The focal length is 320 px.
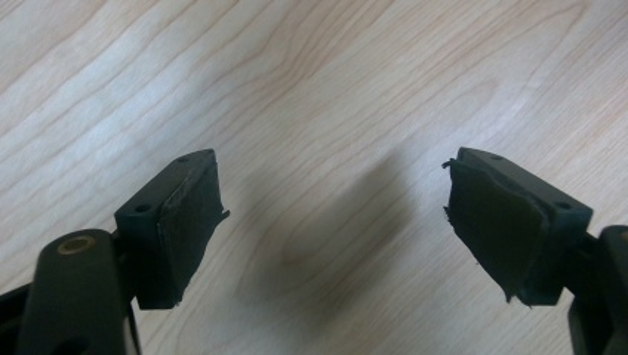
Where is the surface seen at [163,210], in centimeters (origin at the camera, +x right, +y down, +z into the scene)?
(-3.2, 0.7, 6.8)

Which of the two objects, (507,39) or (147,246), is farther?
(507,39)

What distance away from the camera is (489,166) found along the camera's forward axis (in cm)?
8.4

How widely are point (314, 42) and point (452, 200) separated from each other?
0.244 feet

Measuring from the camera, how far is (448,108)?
0.122m

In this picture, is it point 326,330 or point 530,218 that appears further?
point 326,330

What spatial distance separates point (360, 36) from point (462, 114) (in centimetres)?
4.9

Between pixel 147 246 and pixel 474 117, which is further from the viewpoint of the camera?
pixel 474 117

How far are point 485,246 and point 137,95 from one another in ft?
0.404

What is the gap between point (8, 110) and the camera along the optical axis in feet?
0.368

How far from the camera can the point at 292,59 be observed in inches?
4.67

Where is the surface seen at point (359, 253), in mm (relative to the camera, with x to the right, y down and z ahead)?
(17, 28, 119)

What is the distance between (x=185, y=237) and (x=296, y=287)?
5.5 centimetres

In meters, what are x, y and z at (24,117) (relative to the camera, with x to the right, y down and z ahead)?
(-0.102, -0.021, 0.112)

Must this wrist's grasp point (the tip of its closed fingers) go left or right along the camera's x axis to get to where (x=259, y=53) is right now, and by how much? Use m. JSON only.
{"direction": "left", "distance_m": 0.025}

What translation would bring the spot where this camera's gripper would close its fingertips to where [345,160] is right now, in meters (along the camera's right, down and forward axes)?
(0.007, -0.002, 0.012)

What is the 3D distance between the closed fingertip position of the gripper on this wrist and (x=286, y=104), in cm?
2.9

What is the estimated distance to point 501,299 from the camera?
0.402 feet

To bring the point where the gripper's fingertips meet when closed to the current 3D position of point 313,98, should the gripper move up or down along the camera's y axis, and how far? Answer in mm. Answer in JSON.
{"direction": "up", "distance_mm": 25}

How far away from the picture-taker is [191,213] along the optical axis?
80 mm

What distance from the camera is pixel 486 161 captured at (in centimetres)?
8.6

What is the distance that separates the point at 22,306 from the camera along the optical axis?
2.43 inches

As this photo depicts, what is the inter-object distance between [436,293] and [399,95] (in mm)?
76

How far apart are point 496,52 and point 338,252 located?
0.323ft

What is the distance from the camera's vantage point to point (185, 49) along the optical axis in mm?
116
